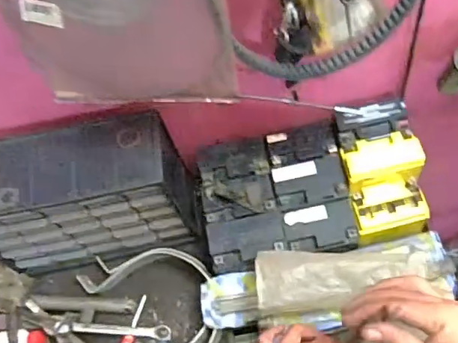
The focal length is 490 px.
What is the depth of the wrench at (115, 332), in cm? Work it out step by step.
Edge pixels: (61, 330), (171, 333)
Actual span parallel to the image plane ≈ 16.9 cm
Span in pixels = √((171 − 61)² + (333 − 330)²) = 110 px
Distance from the camera = focal length × actual span / span in pixels = 490 × 16.9 / 110 = 75.3 cm
